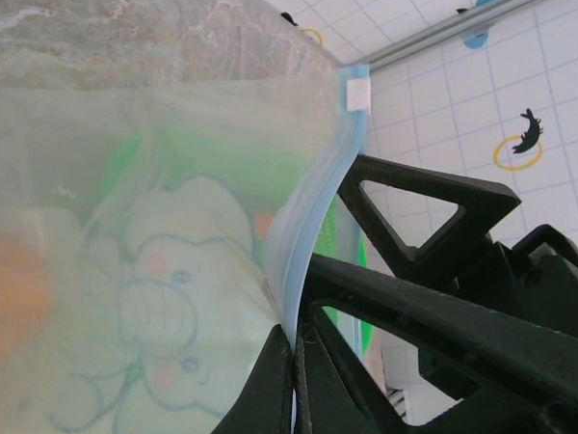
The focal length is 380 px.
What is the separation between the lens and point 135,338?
0.33 metres

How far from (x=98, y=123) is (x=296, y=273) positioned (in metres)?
0.34

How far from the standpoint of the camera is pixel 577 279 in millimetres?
114

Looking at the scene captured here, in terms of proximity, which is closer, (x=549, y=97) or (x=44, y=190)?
(x=44, y=190)

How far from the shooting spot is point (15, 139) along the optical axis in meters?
0.31

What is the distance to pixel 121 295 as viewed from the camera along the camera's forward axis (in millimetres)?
327

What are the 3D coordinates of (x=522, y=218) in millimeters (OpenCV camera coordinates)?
(432, 3, 694)

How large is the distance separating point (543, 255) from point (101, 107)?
38.1 cm

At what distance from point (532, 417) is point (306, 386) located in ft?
0.16

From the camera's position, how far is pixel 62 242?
30.7 centimetres

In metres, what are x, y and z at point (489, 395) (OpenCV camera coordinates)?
(0.047, 0.042, 0.088)

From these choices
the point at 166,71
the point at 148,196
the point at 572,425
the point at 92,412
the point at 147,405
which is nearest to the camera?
the point at 572,425

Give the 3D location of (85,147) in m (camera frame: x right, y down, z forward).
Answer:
(-0.188, -0.064, 0.345)

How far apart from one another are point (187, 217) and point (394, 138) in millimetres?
603

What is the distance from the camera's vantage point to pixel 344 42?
0.82 meters

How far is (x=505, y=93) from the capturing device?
2.388 ft

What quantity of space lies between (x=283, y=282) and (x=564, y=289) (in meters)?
0.09

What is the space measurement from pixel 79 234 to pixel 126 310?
0.08m

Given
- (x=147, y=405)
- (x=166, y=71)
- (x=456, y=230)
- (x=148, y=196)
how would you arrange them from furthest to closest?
(x=166, y=71) > (x=148, y=196) > (x=147, y=405) > (x=456, y=230)

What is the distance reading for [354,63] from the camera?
2.967 ft

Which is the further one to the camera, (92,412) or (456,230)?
(92,412)

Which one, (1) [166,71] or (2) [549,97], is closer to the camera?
(1) [166,71]

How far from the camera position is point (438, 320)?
0.08 metres
